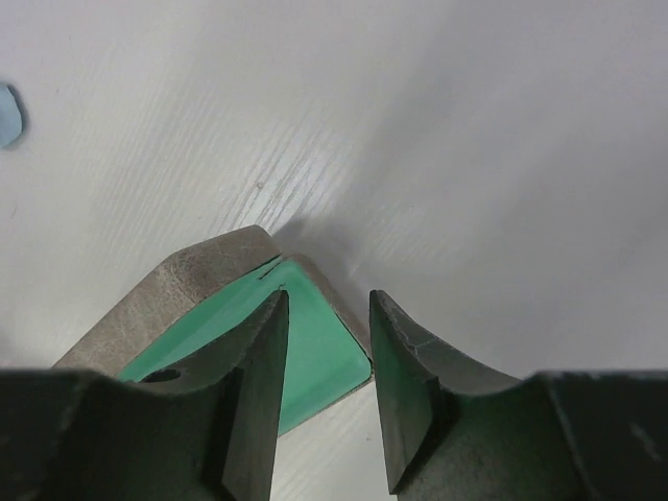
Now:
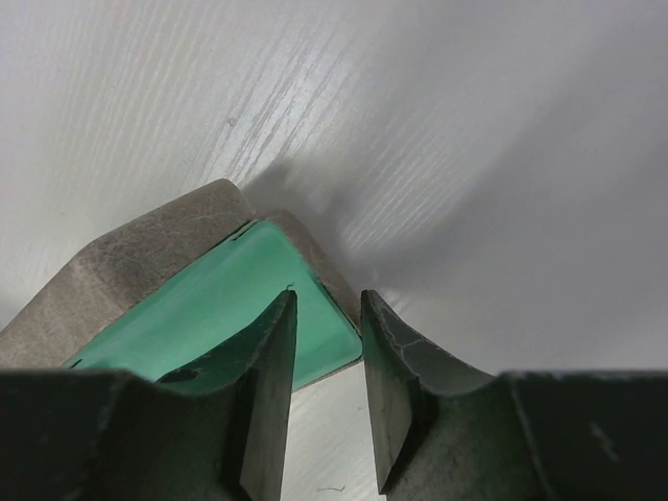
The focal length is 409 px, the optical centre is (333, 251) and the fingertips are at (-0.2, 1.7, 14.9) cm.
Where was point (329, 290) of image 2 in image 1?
[340, 317]
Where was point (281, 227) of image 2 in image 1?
[300, 265]
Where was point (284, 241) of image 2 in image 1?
[303, 277]
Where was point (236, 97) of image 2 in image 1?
[264, 166]
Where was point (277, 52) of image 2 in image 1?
[298, 132]
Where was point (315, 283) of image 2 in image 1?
[329, 312]
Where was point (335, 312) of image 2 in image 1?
[347, 338]
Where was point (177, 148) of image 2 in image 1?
[213, 208]
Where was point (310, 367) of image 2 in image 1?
[324, 395]
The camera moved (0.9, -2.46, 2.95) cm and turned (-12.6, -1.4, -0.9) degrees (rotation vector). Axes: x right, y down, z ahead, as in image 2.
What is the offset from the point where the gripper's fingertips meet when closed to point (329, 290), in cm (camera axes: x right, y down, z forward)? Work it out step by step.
Same point in image 1: (340, 317)
Lens distortion: small
With the camera's turn undone = (340, 317) rotated by (12.6, 1.4, 0.9) degrees = (350, 227)
Shift in y = 227 − 290 = -63 px
Pixels from centre = 227 − 251 = -24 px
Depth = (focal length × move down − pixels from centre × move ahead) ÷ shift = (409 × (-2.46) − (-24) × 2.95) ÷ (-63) = (-1006.14 − (-70.8)) ÷ (-63) = -935.34 ÷ (-63) = 14.8 cm
Right of the camera = (x − centre x) × depth ÷ focal length = (329 − 333) × 14.8 ÷ 409 = -0.1 cm
Down from the camera = (y − centre y) × depth ÷ focal length = (290 − 251) × 14.8 ÷ 409 = 1.4 cm
From the fingertips = (right, down, depth) − fingertips = (-0.1, 1.4, 14.8) − (-0.2, 1.7, 14.9) = (0.1, -0.3, -0.1) cm
Would the fingertips close on that exact spot? yes
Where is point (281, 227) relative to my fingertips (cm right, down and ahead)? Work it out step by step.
Same point in image 1: (300, 265)
Lens distortion: small
With the camera's turn undone = (300, 265) rotated by (12.6, 1.4, 0.9) degrees = (310, 174)
Shift in y = 174 − 227 = -53 px
Pixels from centre = 174 − 251 = -77 px
Depth = (focal length × move down − pixels from centre × move ahead) ÷ shift = (409 × (-2.46) − (-77) × 2.95) ÷ (-53) = (-1006.14 − (-227.15)) ÷ (-53) = -778.99 ÷ (-53) = 14.7 cm
Right of the camera = (x − centre x) × depth ÷ focal length = (281 − 333) × 14.7 ÷ 409 = -1.9 cm
Down from the camera = (y − centre y) × depth ÷ focal length = (227 − 251) × 14.7 ÷ 409 = -0.9 cm
From the fingertips = (right, down, depth) − fingertips = (-1.9, -0.9, 14.7) − (-0.2, 1.7, 14.9) = (-1.7, -2.6, -0.2) cm
Would the fingertips close on that exact spot? no
